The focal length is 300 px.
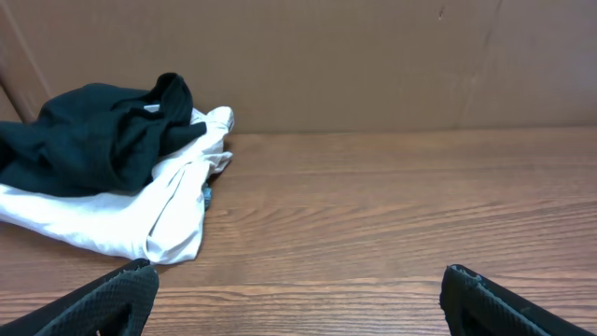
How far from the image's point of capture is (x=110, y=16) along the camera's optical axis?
1.598ft

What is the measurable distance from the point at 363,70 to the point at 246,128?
25.0 cm

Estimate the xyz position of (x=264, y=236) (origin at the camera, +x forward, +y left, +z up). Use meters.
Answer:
(0.357, 0.042, -0.080)

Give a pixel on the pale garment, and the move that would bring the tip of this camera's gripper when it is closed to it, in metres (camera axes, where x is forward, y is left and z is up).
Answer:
[150, 210], offset (0.235, 0.162, -0.012)

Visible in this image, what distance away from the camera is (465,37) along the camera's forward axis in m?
0.53

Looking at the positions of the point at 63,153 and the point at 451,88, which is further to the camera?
the point at 451,88

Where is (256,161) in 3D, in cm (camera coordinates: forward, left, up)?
(51.7, 7.4, 1.2)

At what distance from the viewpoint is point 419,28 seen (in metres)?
0.52

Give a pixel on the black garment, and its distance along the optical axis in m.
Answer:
(89, 135), 0.305 m

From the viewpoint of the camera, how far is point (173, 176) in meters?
0.37

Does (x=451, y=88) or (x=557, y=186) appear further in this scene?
(x=451, y=88)

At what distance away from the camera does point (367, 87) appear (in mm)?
570

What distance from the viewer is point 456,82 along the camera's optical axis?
57.4 centimetres

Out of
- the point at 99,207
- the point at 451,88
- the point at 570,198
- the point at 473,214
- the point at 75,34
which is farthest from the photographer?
the point at 451,88

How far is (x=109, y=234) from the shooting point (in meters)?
0.31

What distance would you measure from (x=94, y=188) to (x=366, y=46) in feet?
1.50

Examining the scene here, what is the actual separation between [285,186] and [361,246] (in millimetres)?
154

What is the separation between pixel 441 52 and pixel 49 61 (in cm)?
69.2

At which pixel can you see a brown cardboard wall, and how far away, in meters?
(373, 56), 0.538 meters

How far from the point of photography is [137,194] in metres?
0.34
